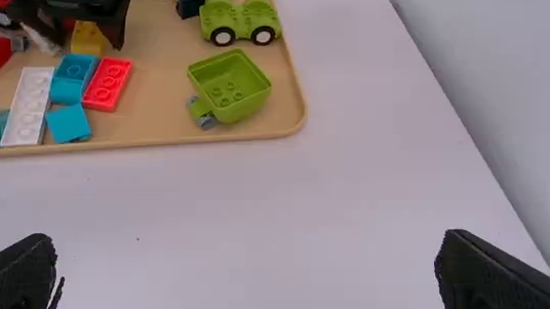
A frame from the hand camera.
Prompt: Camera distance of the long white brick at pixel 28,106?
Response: 38.7 centimetres

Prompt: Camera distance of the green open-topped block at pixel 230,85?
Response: 41.3 centimetres

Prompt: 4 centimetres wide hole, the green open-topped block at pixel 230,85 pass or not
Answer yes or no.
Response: no

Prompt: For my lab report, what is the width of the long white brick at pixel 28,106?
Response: 3.5 centimetres

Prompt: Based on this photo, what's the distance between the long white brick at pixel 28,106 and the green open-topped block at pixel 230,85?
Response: 19.8 centimetres

